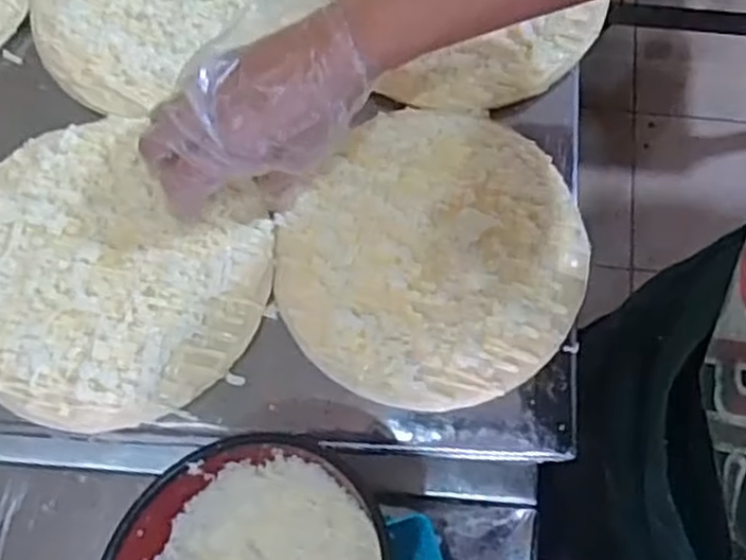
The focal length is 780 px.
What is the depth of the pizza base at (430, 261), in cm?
49.7
